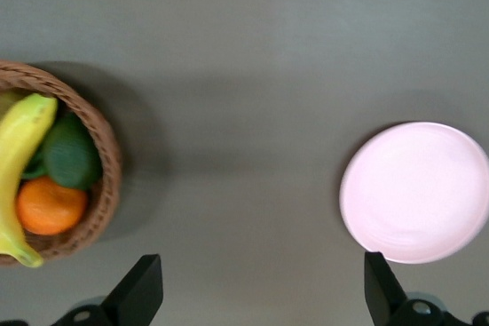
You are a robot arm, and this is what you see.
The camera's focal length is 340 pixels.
20 cm forward along the gripper axis — would that still leave it short of the pink plate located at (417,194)?

yep

How far is the banana from the end effector fingertips? Answer in cm.

33.3

What's the approach distance from the fingertips to the basket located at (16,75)? Answer in cm.

21.7

Vertically, in the tool's frame, how far is it from the tool tip's line to the basket? Answer in cm. Use signs: + is down.

-9.9

left or right of the gripper, the basket?

left

